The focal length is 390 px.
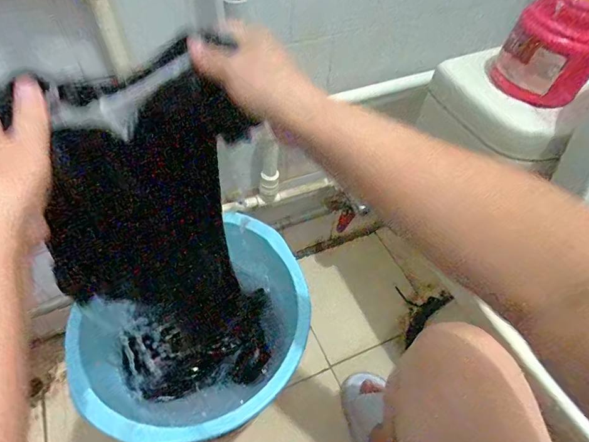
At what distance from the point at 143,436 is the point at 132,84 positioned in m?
0.418

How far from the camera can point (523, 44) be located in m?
0.440

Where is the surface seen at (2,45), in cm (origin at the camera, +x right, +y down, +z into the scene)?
(-34.5, -20.7, 45.9)

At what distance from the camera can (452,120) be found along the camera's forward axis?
0.529 metres

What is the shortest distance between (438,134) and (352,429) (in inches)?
23.77

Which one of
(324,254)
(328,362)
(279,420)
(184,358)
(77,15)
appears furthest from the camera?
(324,254)

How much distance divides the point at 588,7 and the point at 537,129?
0.440 feet

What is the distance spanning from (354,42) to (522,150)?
46.6cm

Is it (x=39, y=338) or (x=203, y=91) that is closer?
(x=203, y=91)

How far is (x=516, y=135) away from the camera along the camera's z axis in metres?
0.454

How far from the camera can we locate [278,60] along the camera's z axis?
291 millimetres

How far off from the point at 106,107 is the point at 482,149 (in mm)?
433

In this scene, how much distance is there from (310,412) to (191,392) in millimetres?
376

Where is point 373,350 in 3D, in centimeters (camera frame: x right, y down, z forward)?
(19.3, 31.5, 95.3)

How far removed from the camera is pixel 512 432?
0.417 meters

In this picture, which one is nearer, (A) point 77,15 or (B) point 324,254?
(A) point 77,15

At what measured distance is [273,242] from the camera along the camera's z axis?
0.649 metres

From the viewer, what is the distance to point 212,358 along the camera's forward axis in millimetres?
616

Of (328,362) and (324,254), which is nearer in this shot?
(328,362)

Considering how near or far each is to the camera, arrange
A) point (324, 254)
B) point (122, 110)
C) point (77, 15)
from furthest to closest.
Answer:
1. point (324, 254)
2. point (77, 15)
3. point (122, 110)

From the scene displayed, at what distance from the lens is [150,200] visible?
391 mm

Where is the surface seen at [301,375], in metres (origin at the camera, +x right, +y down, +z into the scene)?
(0.016, 0.358, 0.905)

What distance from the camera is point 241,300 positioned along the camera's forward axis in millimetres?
644
